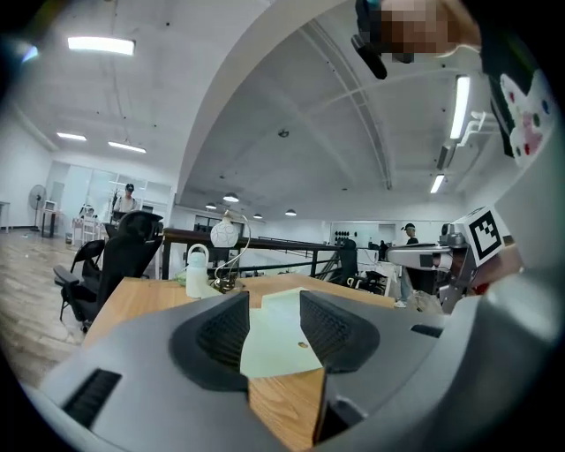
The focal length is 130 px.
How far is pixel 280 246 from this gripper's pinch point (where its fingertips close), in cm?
109.8

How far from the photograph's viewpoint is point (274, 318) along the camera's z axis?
412 mm

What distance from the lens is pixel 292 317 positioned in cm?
42.8

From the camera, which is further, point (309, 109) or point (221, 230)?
point (309, 109)

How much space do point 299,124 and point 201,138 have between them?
1832 millimetres

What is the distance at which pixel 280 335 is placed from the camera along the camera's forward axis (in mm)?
327

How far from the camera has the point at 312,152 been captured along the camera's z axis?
2.973 meters

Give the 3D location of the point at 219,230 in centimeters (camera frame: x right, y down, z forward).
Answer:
(-27.9, 2.2, 57.5)

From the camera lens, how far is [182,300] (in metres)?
0.402

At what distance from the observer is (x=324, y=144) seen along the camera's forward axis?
266.1cm

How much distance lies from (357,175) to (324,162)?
48.54 inches

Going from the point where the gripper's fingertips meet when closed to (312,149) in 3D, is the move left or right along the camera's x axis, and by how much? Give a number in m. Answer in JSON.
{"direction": "right", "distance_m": 0.741}

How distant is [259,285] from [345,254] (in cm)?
163.3

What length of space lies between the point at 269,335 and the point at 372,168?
14.176 ft

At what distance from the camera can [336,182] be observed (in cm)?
414.9

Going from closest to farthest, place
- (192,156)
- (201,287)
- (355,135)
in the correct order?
(201,287) → (192,156) → (355,135)

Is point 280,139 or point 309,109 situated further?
point 280,139

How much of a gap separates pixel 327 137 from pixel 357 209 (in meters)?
3.109

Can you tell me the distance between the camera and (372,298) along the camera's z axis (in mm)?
639

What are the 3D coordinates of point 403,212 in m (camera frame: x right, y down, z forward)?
(4.260, -0.476, 3.633)

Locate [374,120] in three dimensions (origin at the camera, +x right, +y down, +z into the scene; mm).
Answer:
(1733, -1951, 1764)

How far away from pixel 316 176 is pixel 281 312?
4146 mm

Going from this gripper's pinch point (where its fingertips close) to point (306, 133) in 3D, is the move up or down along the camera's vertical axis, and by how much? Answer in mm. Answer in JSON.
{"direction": "up", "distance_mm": 1982}

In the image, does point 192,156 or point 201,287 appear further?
point 192,156

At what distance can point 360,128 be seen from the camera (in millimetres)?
2045

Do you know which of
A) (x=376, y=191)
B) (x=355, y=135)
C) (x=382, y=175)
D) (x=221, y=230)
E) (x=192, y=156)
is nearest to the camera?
(x=221, y=230)

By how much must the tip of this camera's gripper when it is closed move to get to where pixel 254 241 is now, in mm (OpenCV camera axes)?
(-213, 68, 924)
